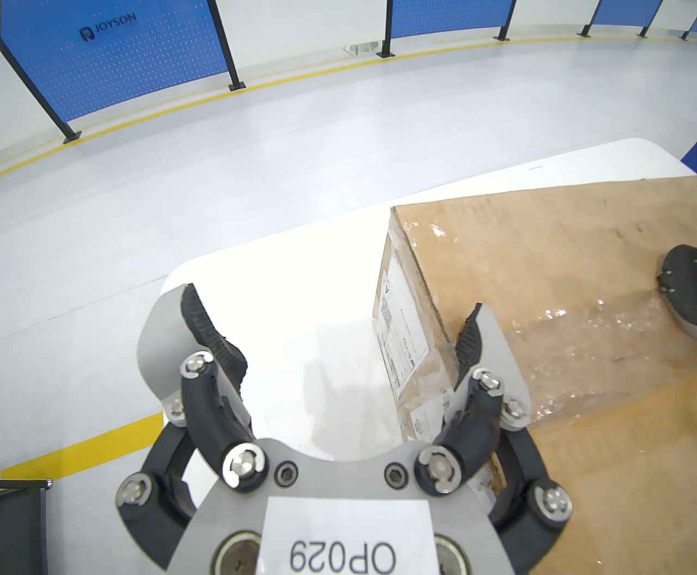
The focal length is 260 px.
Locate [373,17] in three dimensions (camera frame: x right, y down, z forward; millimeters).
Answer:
(307, -2395, 2105)

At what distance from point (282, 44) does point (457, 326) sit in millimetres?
2909

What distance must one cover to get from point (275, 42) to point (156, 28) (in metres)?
0.885

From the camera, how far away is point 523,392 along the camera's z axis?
0.265 feet

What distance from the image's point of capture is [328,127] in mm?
1722

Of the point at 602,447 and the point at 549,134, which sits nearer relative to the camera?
the point at 602,447

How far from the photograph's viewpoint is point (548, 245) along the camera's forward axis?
5.81 inches

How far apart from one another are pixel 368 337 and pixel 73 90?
2961 mm

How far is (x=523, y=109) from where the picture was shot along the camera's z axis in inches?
68.81

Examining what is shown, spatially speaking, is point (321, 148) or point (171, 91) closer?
point (321, 148)

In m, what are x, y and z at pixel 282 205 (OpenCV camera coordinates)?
(-0.295, -0.466, 1.366)

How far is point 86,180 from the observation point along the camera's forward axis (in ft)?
5.258

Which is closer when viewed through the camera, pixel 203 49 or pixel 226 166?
pixel 226 166

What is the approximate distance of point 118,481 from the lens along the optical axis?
0.759 metres

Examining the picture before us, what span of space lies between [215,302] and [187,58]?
2637 mm

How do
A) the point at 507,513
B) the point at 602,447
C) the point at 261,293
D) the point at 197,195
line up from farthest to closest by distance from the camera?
the point at 197,195 → the point at 261,293 → the point at 602,447 → the point at 507,513

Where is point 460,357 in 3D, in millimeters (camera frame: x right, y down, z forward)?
(50, 26, 107)

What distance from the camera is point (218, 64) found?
6.582ft

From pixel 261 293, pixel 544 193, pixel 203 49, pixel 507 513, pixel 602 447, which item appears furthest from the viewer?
pixel 203 49

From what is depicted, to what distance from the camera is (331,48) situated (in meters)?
2.216

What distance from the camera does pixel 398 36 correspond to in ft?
7.460

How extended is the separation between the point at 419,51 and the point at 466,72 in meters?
0.586

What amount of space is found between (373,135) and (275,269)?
5.428 ft
